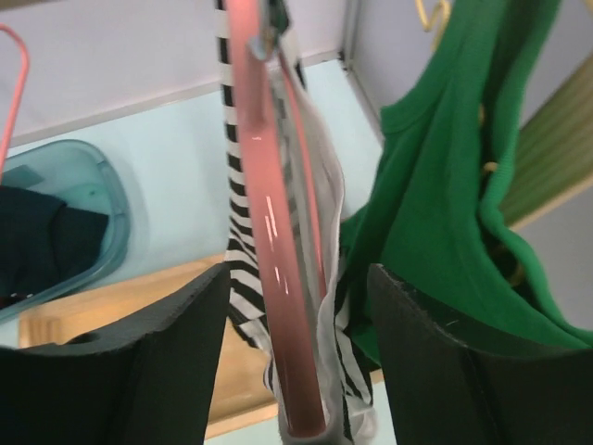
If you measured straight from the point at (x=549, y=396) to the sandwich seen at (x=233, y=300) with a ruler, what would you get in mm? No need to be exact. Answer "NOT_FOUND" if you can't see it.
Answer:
NOT_FOUND
